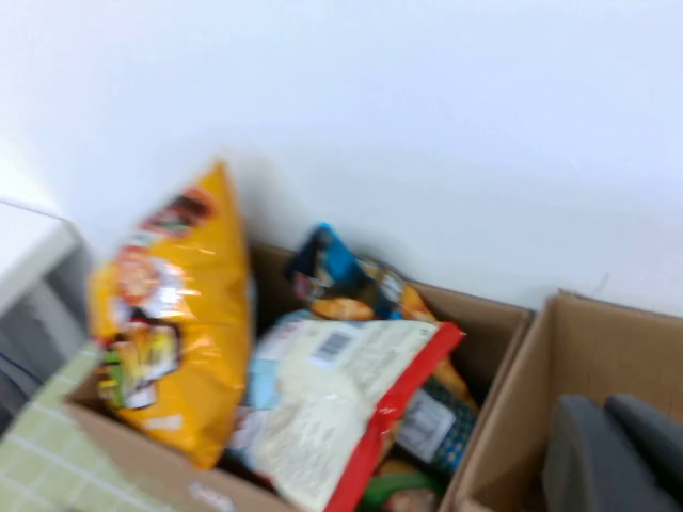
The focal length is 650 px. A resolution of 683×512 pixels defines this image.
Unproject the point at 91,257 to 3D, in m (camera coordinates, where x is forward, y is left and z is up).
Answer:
(0.886, 0.337, 0.017)

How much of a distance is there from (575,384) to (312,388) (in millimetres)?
209

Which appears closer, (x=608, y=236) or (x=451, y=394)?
(x=608, y=236)

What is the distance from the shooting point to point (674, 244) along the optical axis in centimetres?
40.5

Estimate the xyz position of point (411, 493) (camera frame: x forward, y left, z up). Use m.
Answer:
(0.482, -0.053, -0.166)

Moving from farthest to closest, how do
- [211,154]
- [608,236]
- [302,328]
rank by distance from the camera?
[211,154], [302,328], [608,236]

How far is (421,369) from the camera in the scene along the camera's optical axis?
1.460ft

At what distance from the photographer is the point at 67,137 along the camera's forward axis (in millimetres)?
685

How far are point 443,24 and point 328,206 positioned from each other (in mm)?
210

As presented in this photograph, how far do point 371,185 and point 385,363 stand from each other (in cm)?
14.2

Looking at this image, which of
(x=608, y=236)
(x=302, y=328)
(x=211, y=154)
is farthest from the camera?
(x=211, y=154)

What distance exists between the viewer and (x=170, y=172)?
25.00 inches

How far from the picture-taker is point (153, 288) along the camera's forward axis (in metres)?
0.51

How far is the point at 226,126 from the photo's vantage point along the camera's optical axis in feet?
1.76

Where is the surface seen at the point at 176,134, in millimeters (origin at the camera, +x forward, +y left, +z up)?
(581, 146, 121)

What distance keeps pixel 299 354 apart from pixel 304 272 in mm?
86

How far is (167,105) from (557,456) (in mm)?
511

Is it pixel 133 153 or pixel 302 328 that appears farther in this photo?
pixel 133 153

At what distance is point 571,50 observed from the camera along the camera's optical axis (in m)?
0.35

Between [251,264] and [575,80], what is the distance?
368 mm

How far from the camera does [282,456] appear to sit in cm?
44.3

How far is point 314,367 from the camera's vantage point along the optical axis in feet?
1.51

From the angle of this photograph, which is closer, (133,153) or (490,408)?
(490,408)
